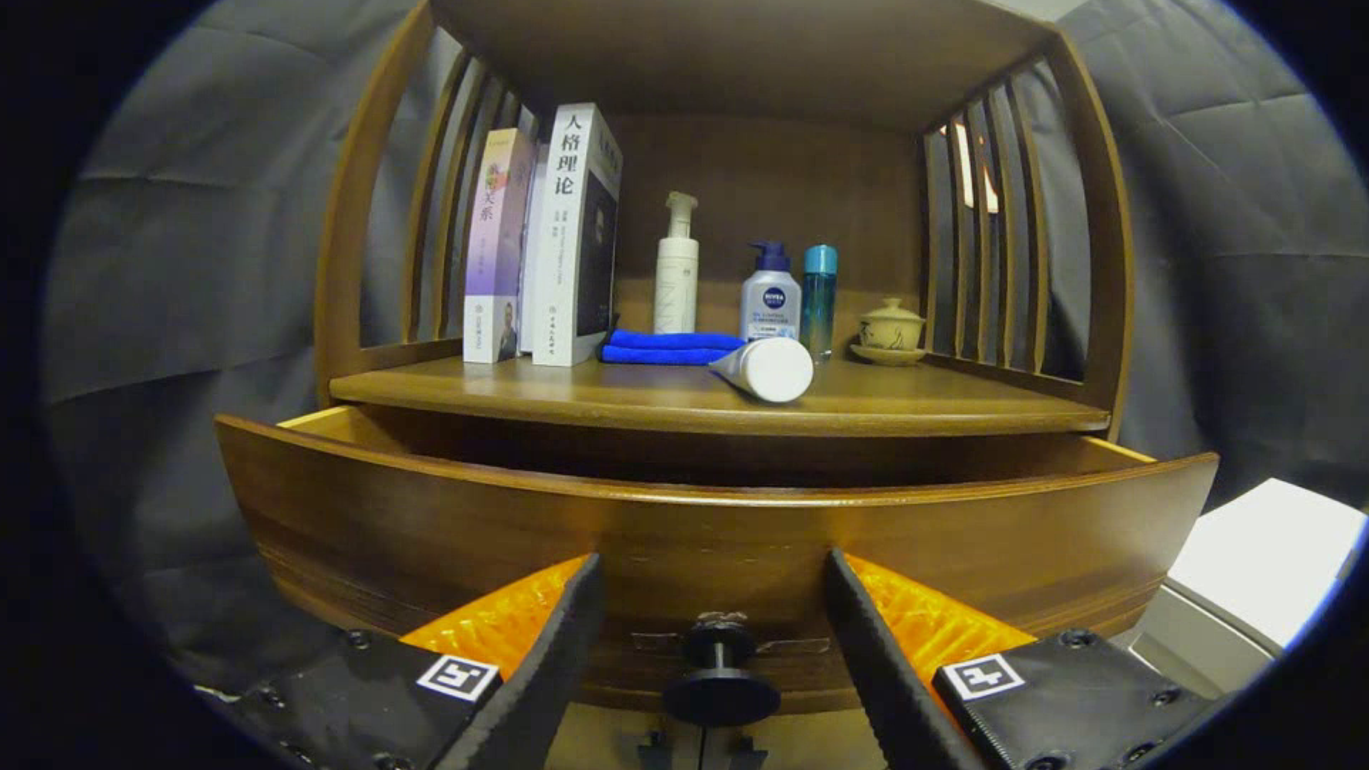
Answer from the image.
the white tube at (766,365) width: 1.7 inches
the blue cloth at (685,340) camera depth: 16.3 inches
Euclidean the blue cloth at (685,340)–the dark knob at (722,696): 13.6 inches
